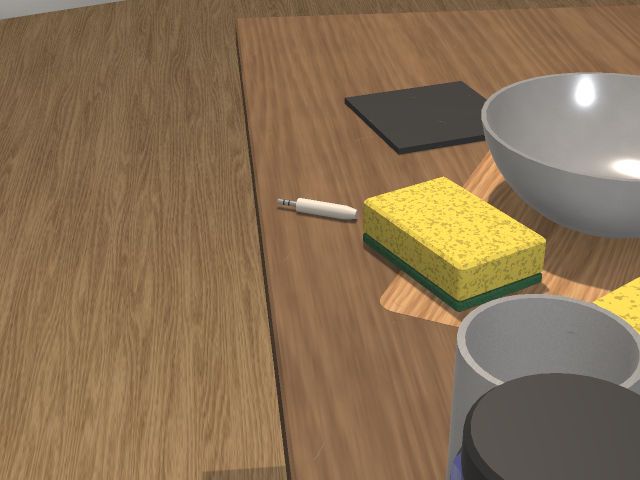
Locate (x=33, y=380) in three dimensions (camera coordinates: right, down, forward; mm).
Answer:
(-452, 221, 1727)

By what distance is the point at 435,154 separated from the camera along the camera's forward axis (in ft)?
2.517

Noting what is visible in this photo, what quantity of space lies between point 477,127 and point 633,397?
0.481 meters

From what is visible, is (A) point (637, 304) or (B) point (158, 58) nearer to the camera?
(A) point (637, 304)

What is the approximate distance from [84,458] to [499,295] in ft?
3.593

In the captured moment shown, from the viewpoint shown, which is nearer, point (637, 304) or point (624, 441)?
point (624, 441)

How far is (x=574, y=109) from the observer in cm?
73.8

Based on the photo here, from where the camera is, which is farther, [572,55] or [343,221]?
[572,55]

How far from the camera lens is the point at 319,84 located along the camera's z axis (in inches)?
34.79

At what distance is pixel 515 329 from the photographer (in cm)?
43.7

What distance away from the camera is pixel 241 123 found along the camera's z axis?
2617 millimetres

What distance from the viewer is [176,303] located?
1923mm

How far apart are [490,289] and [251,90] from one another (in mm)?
346

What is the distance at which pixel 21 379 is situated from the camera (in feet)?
5.675

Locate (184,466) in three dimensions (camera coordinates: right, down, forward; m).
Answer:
(-0.192, 0.321, 1.551)

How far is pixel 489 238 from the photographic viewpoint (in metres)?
0.603

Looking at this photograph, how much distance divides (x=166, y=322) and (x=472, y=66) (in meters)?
1.067
